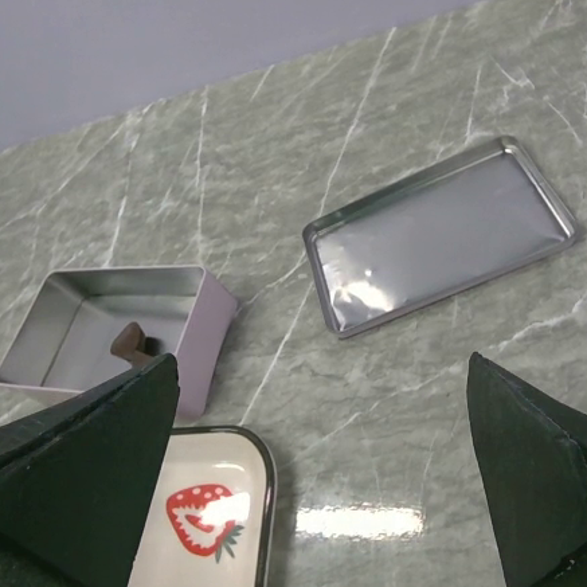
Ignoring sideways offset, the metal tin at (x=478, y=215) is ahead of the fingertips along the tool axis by 23.5 cm.
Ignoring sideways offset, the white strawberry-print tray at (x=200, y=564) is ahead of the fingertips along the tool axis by 0.7 cm.
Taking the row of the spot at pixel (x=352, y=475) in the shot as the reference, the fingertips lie above it.
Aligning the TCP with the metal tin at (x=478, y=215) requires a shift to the right.
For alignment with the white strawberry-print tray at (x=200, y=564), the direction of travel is left.
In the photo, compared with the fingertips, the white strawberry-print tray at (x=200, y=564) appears lower.
